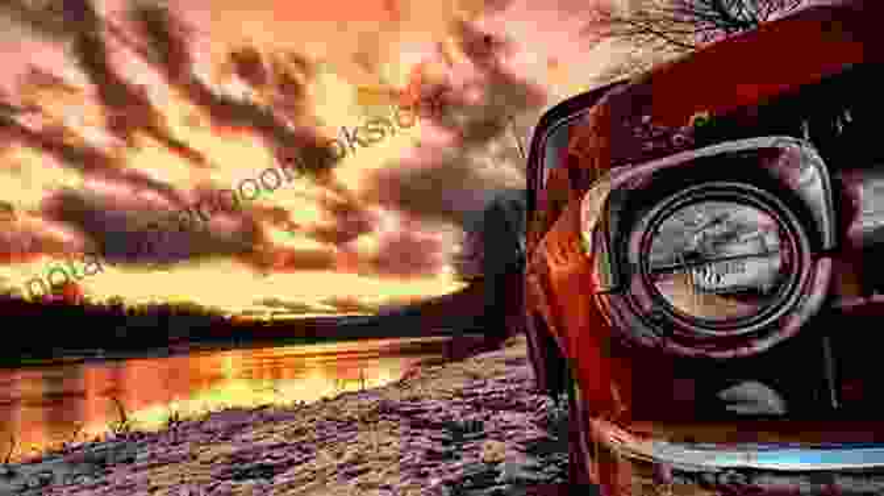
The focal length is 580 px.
(1) camera to the round headlight @ [716, 262] distance pls
Tell me briefly.
Solution: 64.5cm from the camera.
(2) camera to the headlight lens distance pls
Tell me briefly.
Solution: 64.5cm from the camera.
(3) the round headlight @ [716, 262], width
Tell me briefly.
Solution: 20.2cm, roughly.
(4) 40cm: is the headlight lens wider than that? True or false?
Solution: False.
